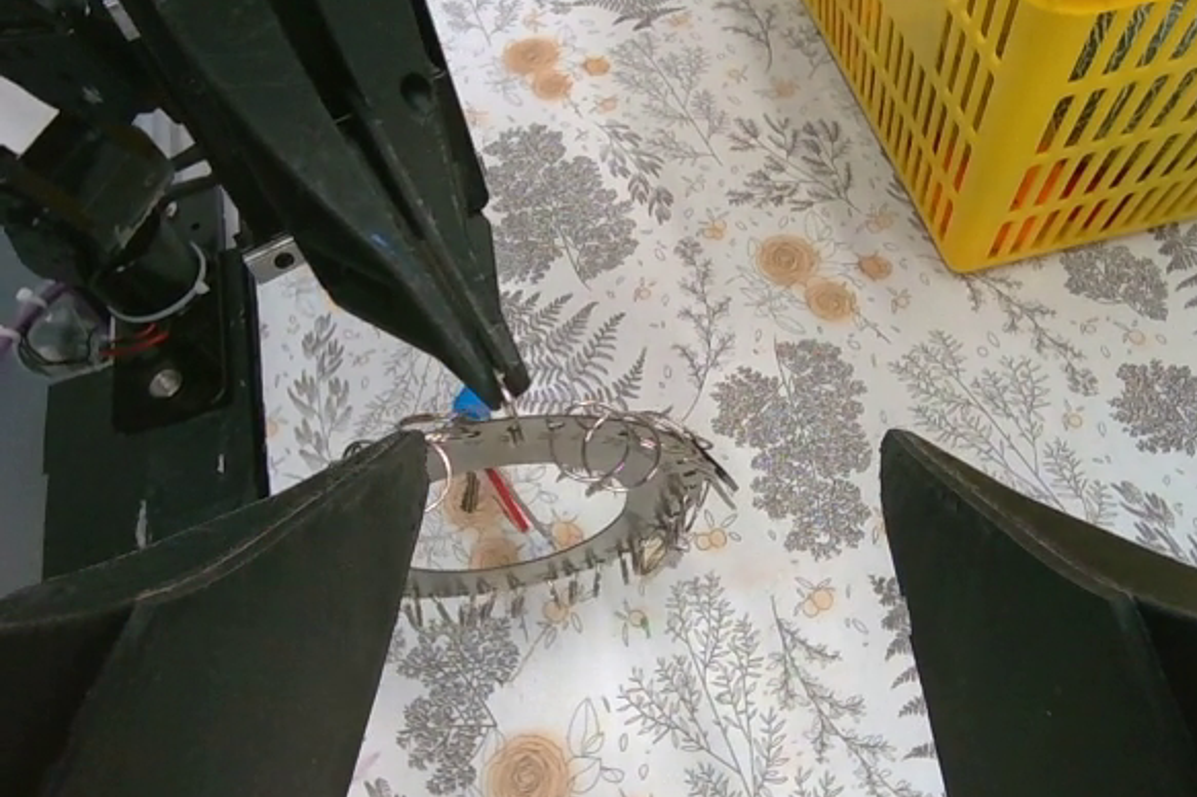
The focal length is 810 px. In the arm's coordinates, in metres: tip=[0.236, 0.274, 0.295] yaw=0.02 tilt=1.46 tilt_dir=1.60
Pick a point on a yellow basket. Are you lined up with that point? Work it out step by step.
Yellow basket: at (1064, 91)
Where the gripper would land if lowered vertically: (692, 713)
Error right in the picture ≈ 0.169 m
Error up in the picture ≈ 0.220 m
Picture right, in the arm's axes = (cos(yaw), sin(yaw)) = (cos(0.02), sin(0.02)) = (1.000, 0.020)
Picture up, in the arm's axes = (-sin(yaw), cos(yaw)) = (-0.020, 1.000)
Move = error right × picture right + error up × picture up = 0.169 × (1.000, 0.020) + 0.220 × (-0.020, 1.000) = (0.165, 0.223) m
Goal = tip + move = (0.236, 0.274) + (0.165, 0.223) = (0.401, 0.497) m
Length of the move = √(0.165² + 0.223²) = 0.277 m
Lined up (within 0.02 m)? 0.277 ≥ 0.02, so no
